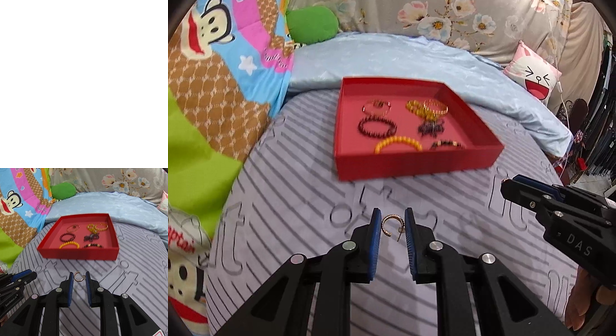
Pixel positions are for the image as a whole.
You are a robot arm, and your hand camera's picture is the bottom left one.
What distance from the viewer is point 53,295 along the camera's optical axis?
6.5cm

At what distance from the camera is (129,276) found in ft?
0.587

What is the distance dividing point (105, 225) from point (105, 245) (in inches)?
5.07

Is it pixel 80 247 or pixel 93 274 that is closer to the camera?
pixel 93 274

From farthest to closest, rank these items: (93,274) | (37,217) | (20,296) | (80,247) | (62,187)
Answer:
(62,187)
(37,217)
(80,247)
(93,274)
(20,296)

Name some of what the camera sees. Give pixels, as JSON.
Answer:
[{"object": "gold hoop earring", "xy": [79, 276]}]

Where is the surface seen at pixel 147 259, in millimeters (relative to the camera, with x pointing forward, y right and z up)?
(201, 208, -22)

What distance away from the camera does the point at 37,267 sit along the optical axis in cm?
23.5

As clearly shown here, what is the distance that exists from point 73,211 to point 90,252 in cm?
34.4

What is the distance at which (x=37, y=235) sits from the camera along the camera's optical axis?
0.379 metres

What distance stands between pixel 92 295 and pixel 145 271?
199mm

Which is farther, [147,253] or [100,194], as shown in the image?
[100,194]

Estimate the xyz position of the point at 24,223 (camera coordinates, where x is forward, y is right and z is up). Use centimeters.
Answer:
(37.4, -36.4, 18.5)

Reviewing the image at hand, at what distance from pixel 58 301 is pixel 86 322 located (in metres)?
0.122

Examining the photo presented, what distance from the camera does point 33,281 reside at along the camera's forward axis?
20.1cm

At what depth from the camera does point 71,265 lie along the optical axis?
0.748 feet

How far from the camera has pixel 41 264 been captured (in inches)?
9.56

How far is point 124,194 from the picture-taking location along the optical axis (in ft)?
2.421
